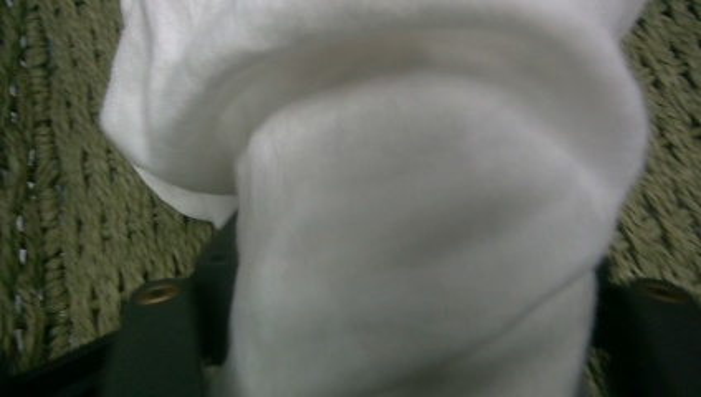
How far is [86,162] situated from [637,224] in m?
0.191

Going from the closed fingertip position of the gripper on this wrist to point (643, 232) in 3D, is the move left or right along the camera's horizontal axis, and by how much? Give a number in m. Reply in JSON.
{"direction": "right", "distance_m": 0.086}

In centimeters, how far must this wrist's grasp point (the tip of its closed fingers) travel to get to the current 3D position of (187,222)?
5.9

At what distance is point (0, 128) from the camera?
125 millimetres

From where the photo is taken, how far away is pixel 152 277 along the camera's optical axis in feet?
0.343

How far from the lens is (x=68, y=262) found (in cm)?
12.1

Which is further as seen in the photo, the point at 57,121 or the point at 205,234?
the point at 57,121

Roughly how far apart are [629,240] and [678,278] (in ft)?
0.059

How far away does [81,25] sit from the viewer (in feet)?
0.463

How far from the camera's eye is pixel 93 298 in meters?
0.116

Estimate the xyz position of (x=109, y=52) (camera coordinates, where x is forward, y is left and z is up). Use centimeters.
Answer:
(13.8, 9.4, 5.7)

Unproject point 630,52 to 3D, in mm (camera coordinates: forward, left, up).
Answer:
(130, -102, 54)

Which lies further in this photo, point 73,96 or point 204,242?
point 73,96

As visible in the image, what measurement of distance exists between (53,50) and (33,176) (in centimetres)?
5.1

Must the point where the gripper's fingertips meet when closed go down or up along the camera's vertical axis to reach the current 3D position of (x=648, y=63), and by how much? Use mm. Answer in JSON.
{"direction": "up", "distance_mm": 56}

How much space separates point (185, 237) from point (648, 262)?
145mm

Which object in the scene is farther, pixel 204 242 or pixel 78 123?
pixel 78 123

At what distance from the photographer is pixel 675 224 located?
11.7 centimetres

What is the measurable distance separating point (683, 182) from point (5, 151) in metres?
0.233

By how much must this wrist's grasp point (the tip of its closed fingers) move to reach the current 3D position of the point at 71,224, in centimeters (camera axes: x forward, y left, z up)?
(1.0, 10.6, -0.1)

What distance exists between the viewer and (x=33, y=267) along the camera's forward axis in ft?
0.393

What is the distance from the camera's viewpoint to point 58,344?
0.112 metres

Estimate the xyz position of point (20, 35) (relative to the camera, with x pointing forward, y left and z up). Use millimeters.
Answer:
(139, 128, 63)

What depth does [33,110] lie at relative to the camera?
0.435ft

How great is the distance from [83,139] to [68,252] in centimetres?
4.1
